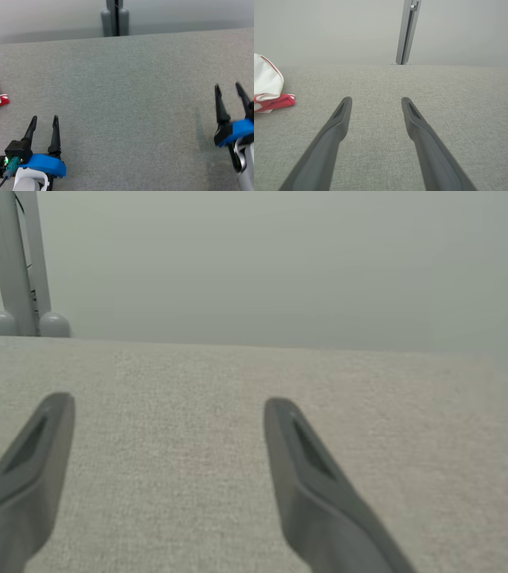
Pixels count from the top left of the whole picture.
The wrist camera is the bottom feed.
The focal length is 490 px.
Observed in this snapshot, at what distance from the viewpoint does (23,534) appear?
0.072 meters

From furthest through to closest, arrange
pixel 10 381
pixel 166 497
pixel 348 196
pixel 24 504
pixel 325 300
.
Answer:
pixel 325 300 → pixel 348 196 → pixel 10 381 → pixel 166 497 → pixel 24 504

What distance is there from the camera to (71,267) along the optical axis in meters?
0.579

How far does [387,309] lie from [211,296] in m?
0.221

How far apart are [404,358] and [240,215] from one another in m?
0.284

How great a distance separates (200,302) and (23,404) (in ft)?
1.247

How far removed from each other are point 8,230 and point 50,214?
58 mm

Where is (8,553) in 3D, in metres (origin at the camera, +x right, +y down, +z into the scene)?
(-0.036, 0.026, 0.067)

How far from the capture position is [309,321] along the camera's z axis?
2.105ft

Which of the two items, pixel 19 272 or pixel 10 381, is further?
pixel 19 272

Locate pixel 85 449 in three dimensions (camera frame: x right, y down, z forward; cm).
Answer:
(-8.5, 3.4, 23.6)

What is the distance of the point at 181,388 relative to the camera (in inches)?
11.69

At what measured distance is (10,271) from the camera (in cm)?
57.1

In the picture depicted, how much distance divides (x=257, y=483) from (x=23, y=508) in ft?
0.550

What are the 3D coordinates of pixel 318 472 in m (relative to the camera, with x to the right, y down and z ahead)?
(0.011, 0.016, 0.089)

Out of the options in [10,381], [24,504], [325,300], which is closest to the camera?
[24,504]

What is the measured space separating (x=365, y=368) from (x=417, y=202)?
1.015ft

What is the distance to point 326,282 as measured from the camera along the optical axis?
616 mm

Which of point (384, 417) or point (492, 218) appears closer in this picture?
point (384, 417)

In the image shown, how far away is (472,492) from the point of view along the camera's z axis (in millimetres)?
251

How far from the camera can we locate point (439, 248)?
1.970 ft

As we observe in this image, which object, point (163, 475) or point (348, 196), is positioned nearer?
point (163, 475)

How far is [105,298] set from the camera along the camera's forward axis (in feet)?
1.984
